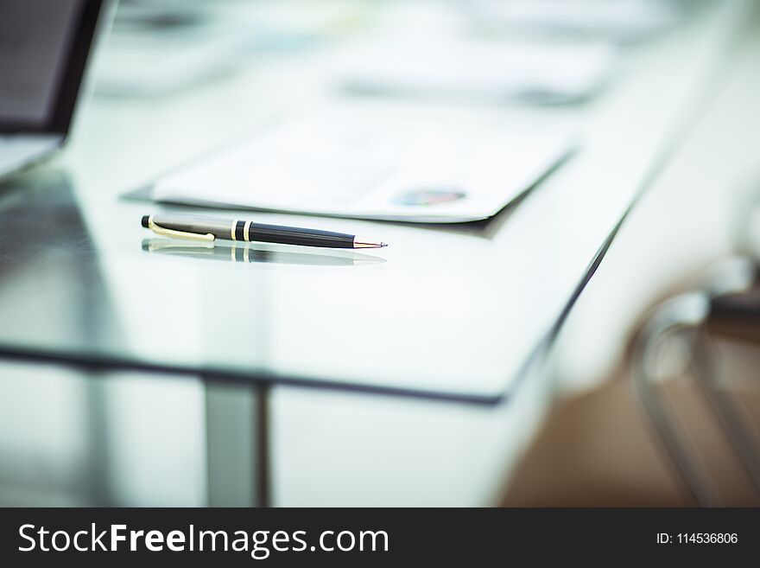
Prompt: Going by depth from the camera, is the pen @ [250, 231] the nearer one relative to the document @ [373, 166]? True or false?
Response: true

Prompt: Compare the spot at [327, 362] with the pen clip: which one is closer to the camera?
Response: the spot at [327, 362]

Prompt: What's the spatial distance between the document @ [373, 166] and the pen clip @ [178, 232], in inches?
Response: about 6.9 inches

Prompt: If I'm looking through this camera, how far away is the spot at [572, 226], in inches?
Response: about 31.0 inches

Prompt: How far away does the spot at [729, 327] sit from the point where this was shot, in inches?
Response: about 49.8 inches

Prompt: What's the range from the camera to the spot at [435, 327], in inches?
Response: about 26.1 inches

